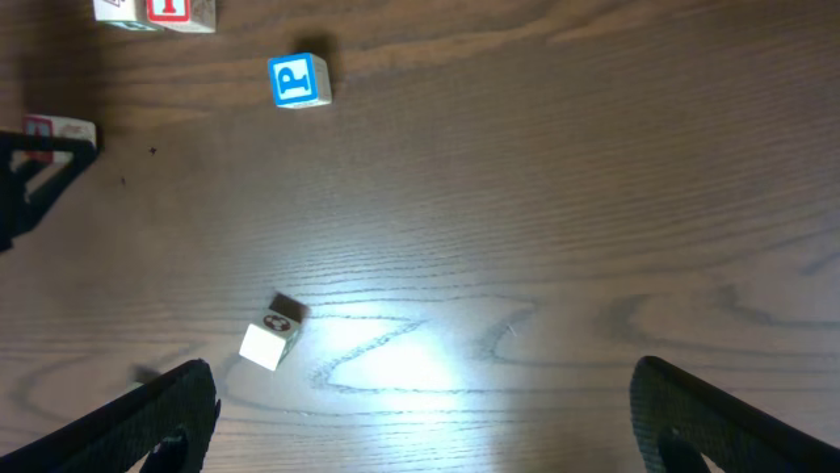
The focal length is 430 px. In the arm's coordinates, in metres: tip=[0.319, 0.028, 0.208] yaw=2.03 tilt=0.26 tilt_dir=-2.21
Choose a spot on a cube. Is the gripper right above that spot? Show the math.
Cube: at (298, 72)
Going straight down, the gripper lands at: (454, 223)
Offset right in the picture ≈ -0.100 m
Offset up in the picture ≈ 0.100 m
Picture right, in the arm's axes = (cos(yaw), sin(yaw)) = (cos(2.03), sin(2.03)) = (-0.443, 0.896)
Picture up, in the arm's axes = (-sin(yaw), cos(yaw)) = (-0.896, -0.443)
Move = offset right * picture right + offset up * picture up = -0.100 * (-0.443, 0.896) + 0.100 * (-0.896, -0.443) = (-0.045, -0.134) m
New position = tip + move = (0.319, 0.028) + (-0.045, -0.134) = (0.274, -0.106) m
Distance to move = sqrt((-0.045)^2 + (-0.134)^2) = 0.141 m
Lined up (within 0.02 m)? 0.141 >= 0.02, so no
